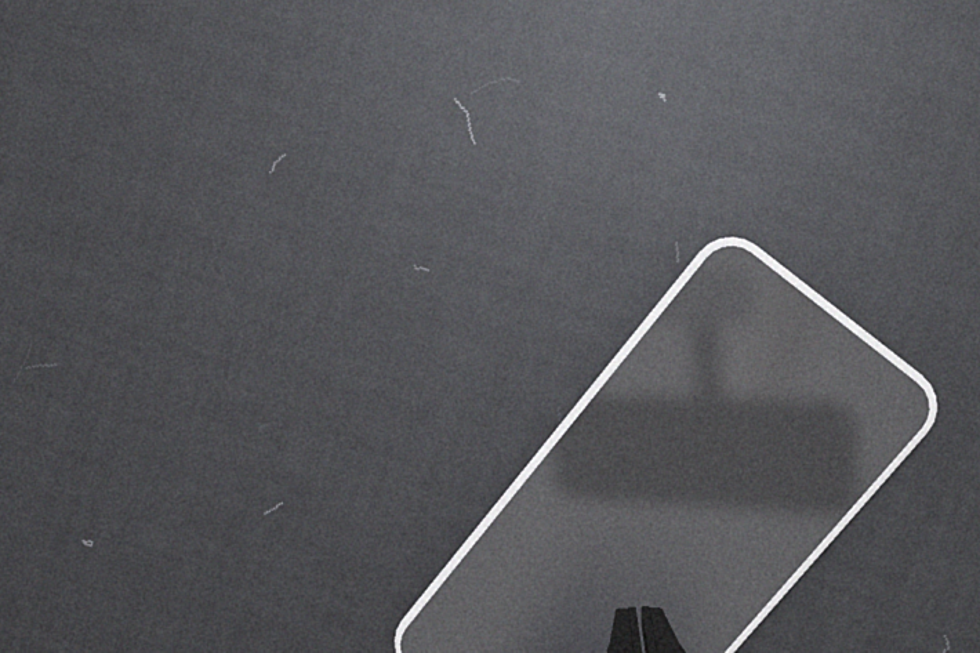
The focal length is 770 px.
For the TCP to aim directly at the phone @ (686, 474), the required in-plane correction is 1.7 centimetres right and 0.4 centimetres up.
For the fingers to point right at the point at (84, 205), the wrist-cam view says move up.
On the wrist cam picture, the point at (638, 338) is away from where the fingers aim, vertically, by 3.8 centimetres up.
